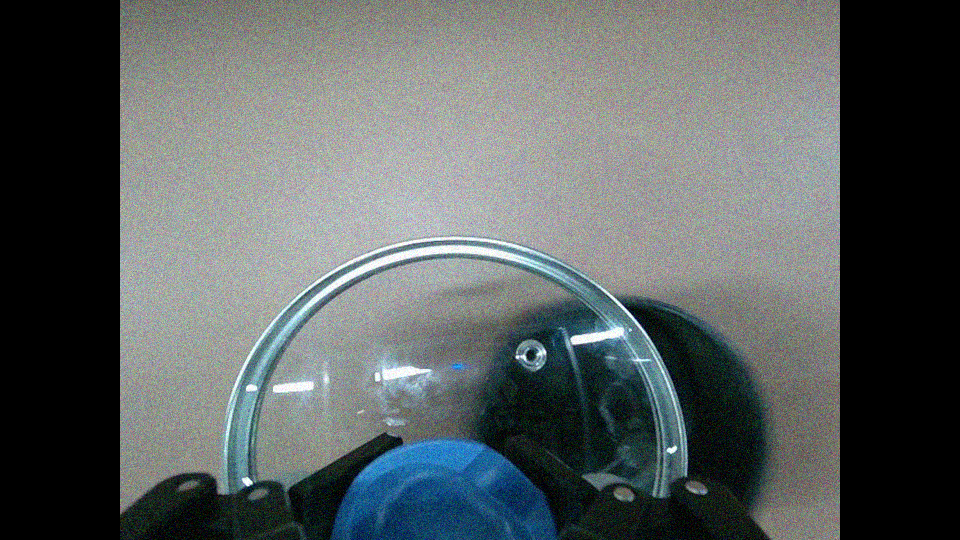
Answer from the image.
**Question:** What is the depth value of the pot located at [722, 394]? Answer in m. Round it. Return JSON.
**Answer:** {"answer_m": 0.29}

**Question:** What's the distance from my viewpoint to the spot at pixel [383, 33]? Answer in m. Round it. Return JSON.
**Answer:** {"answer_m": 0.31}

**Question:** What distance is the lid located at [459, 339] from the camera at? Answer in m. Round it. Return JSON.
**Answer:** {"answer_m": 0.30}

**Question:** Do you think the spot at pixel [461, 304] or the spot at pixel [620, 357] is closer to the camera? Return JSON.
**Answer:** {"answer": "spot at pixel [620, 357]"}

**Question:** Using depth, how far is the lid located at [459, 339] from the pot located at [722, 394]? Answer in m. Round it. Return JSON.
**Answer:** {"answer_m": 0.18}

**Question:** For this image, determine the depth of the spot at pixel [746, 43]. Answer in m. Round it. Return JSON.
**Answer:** {"answer_m": 0.31}

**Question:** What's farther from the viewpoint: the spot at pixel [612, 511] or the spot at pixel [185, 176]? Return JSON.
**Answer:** {"answer": "spot at pixel [185, 176]"}

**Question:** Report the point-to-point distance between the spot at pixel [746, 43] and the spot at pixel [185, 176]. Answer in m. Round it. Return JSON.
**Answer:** {"answer_m": 0.42}

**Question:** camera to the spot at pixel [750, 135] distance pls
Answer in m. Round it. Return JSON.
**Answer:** {"answer_m": 0.32}

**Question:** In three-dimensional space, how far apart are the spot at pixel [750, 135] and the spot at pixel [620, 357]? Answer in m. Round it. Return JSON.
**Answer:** {"answer_m": 0.23}

